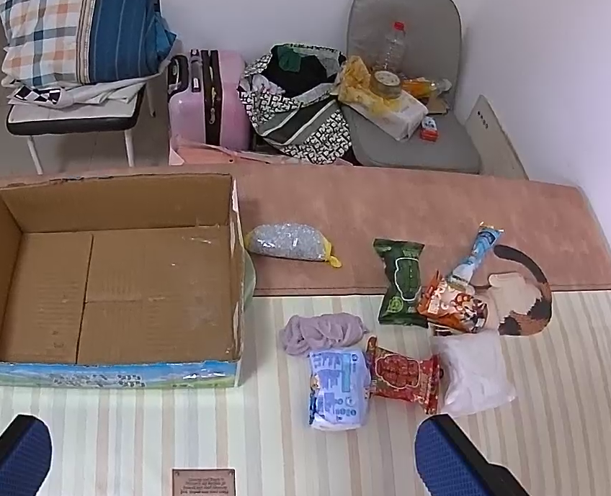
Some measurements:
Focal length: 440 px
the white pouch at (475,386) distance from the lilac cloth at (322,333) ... 23.6 centimeters.
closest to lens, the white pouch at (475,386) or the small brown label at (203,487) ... The small brown label.
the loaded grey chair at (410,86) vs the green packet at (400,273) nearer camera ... The green packet.
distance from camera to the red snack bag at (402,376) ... 59.5 centimeters.
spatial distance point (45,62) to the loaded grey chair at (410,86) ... 114.4 centimeters.
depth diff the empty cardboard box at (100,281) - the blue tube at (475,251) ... -15.7 centimeters.
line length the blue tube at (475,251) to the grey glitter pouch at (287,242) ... 33.7 centimeters.
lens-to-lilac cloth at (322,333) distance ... 62.5 centimeters.
